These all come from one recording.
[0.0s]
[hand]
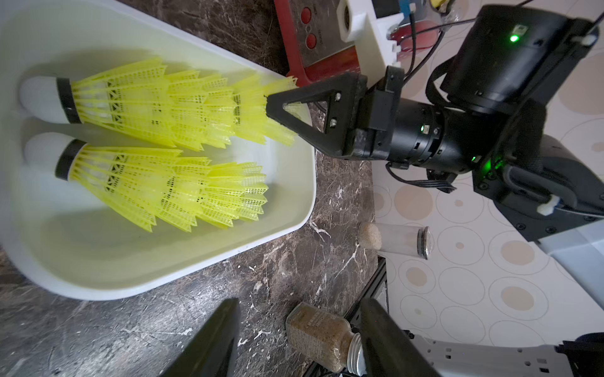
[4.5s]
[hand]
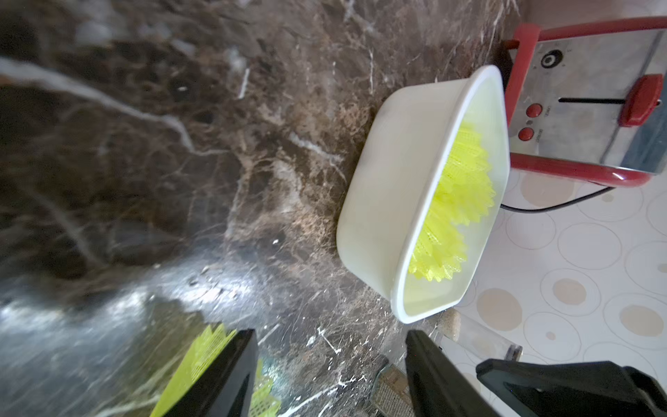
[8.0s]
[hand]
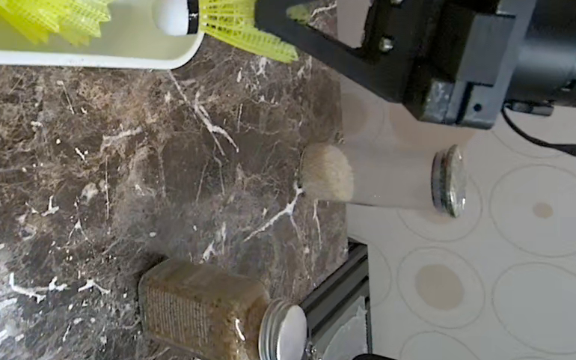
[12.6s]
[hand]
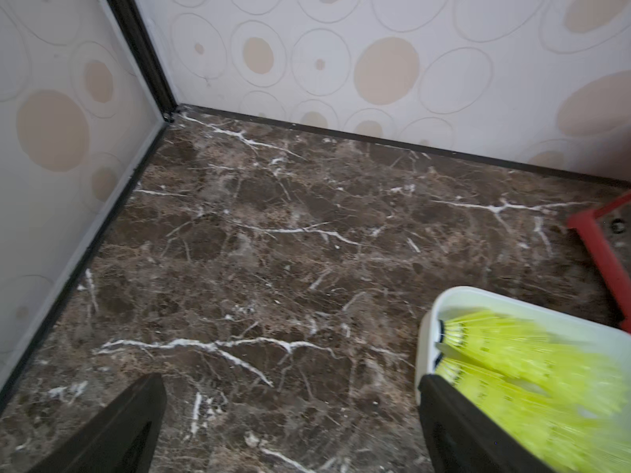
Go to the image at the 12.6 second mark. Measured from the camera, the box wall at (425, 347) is 0.32 m away.
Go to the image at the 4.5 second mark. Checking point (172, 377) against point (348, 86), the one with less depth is point (172, 377).
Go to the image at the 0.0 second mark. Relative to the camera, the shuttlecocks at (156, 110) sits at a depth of 0.15 m.
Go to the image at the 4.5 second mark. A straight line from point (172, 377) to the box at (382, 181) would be 0.15 m long.
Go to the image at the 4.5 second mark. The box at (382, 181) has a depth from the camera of 0.14 m.
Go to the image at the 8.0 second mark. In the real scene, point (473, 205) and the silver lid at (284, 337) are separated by 0.48 m, point to point.
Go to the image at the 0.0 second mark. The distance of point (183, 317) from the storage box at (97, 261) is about 0.11 m.
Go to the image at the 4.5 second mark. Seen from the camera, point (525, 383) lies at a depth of 0.14 m.
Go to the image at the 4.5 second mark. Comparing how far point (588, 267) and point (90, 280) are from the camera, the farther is point (588, 267).
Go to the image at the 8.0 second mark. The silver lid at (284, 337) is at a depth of 0.35 m.
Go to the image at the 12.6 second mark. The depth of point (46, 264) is 0.36 m.
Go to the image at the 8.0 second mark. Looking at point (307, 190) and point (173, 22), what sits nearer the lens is point (173, 22).
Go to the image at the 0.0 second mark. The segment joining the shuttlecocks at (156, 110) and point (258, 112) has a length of 0.09 m.
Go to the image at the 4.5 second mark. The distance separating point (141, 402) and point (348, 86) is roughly 0.19 m.
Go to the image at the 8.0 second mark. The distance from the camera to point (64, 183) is 0.31 m.
